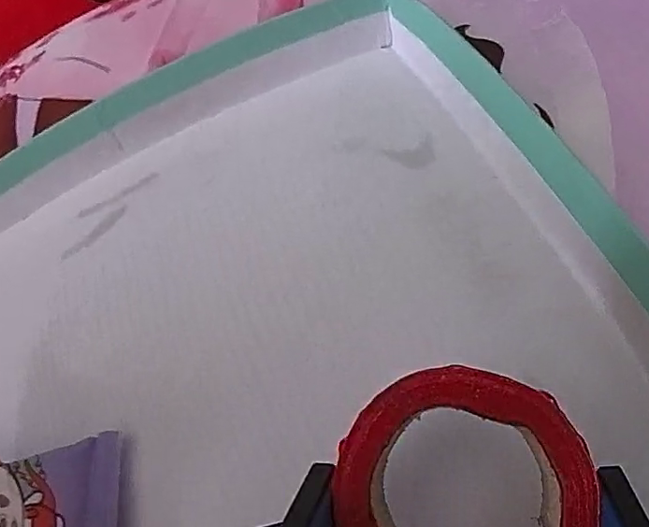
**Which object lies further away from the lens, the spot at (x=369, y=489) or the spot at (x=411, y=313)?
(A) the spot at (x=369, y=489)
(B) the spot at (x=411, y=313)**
B

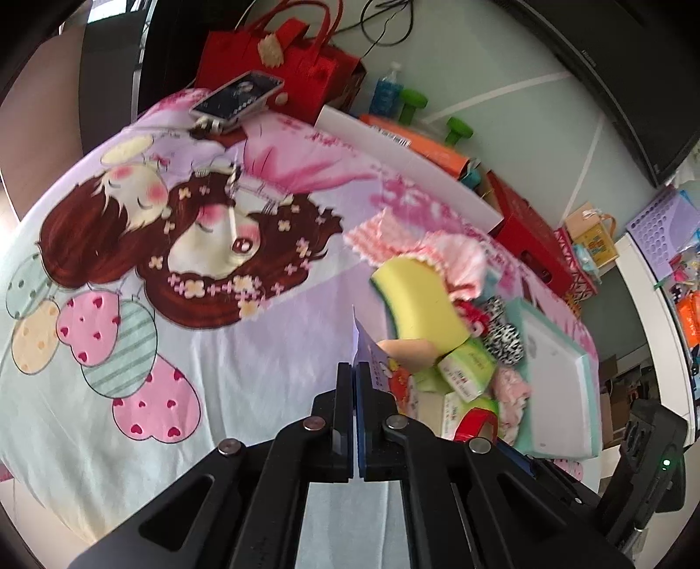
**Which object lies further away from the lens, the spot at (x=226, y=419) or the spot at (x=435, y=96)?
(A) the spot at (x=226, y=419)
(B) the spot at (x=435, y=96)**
B

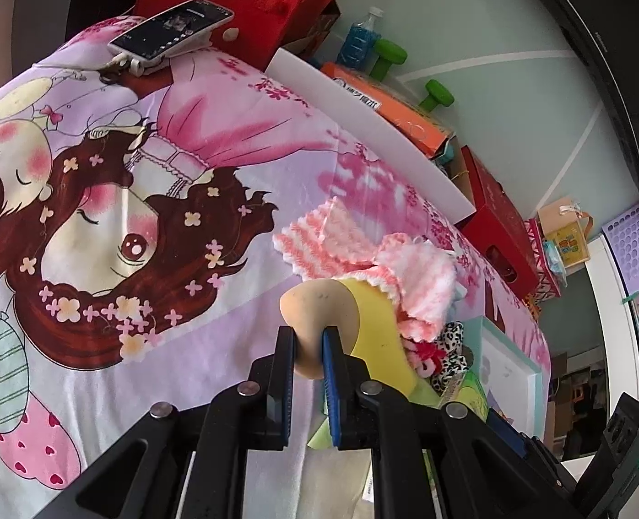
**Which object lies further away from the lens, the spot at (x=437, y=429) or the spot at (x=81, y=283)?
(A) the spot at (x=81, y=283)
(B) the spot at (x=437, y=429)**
A

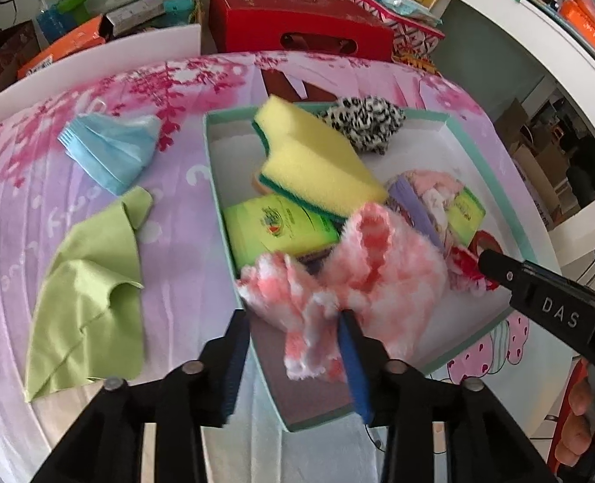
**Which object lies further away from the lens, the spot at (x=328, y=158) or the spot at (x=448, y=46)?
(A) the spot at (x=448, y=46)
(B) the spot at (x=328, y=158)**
A

